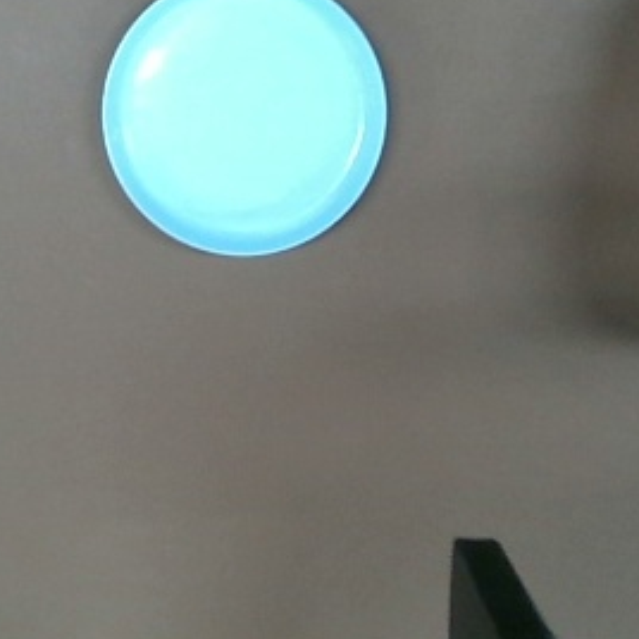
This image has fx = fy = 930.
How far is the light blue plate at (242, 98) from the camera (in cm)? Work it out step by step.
Real span ≈ 18.6 cm
Opposite edges: (103, 112), (385, 112)
Span in pixels = 385 − 103 = 282 px
Distance = focal length × real span / span in pixels = 930 × 18.6 / 282 = 61.3 cm
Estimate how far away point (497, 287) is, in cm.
64.2
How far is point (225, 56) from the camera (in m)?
0.614
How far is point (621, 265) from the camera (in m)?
0.639
